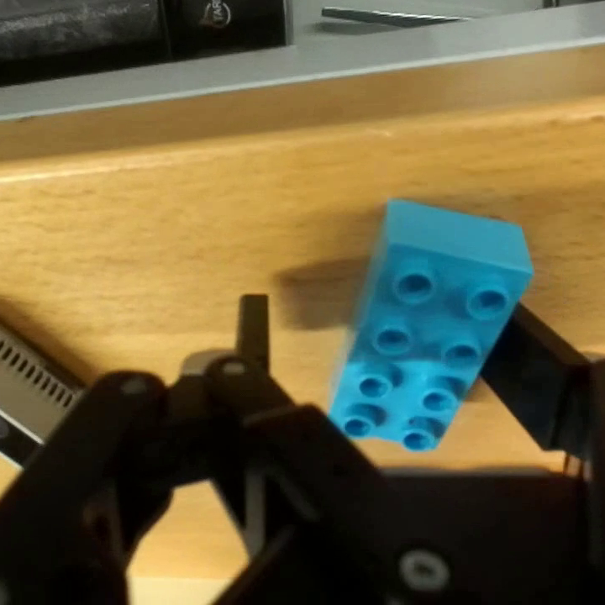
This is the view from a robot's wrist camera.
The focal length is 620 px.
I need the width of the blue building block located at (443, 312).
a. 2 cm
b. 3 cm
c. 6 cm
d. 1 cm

b. 3 cm

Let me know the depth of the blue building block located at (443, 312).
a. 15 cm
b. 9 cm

a. 15 cm

